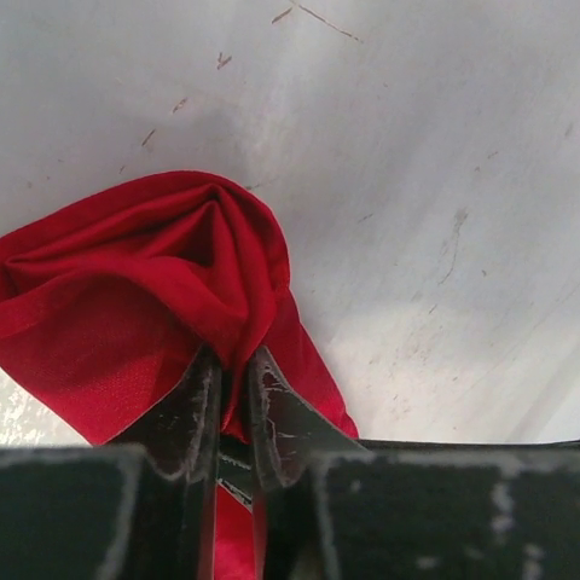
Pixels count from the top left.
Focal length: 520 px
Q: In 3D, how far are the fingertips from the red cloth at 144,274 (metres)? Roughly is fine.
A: 0.04 m.
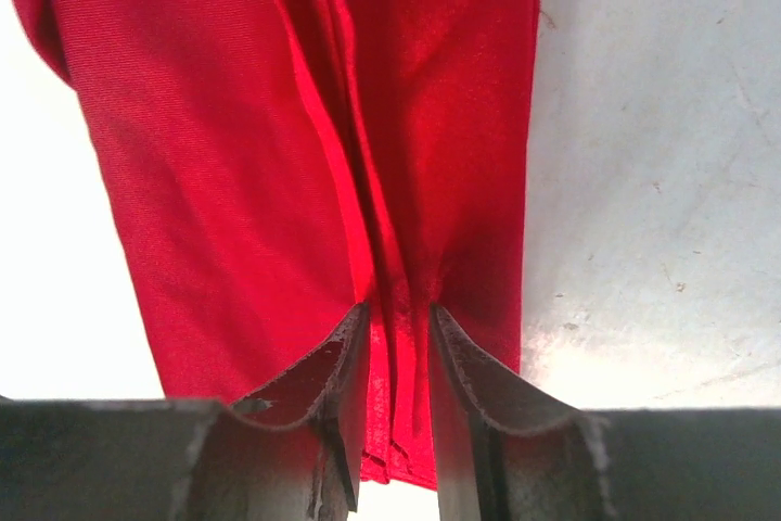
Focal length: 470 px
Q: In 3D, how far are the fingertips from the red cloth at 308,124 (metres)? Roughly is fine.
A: 0.06 m.
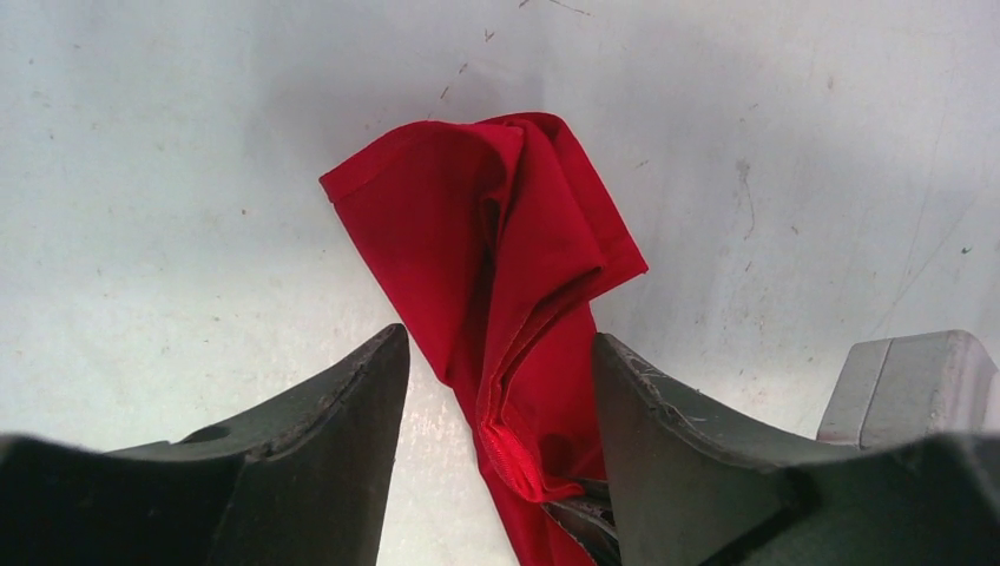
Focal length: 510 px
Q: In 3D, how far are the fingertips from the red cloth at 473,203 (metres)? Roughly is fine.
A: 0.06 m.
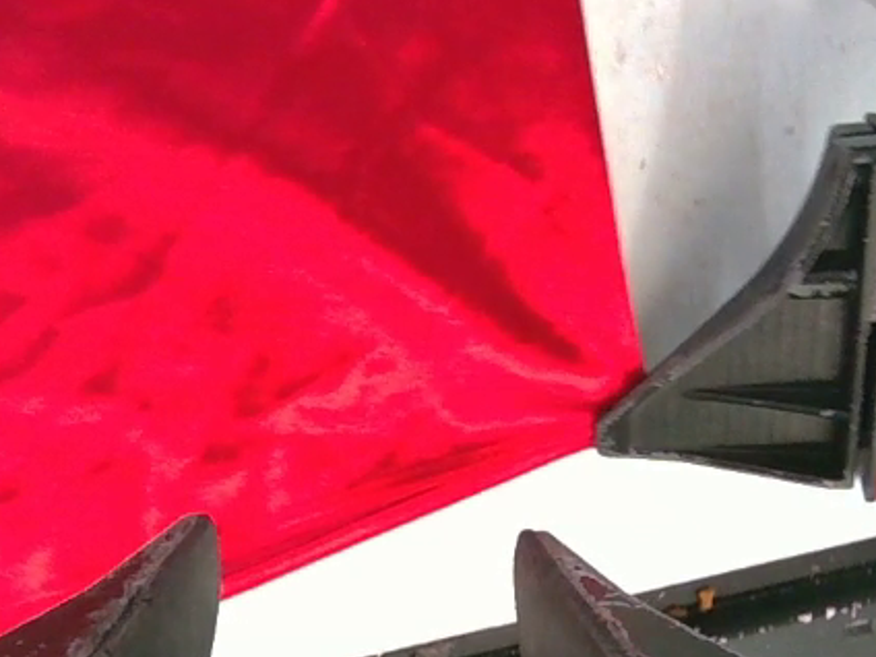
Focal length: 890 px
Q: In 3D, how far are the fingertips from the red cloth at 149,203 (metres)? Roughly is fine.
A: 0.15 m.
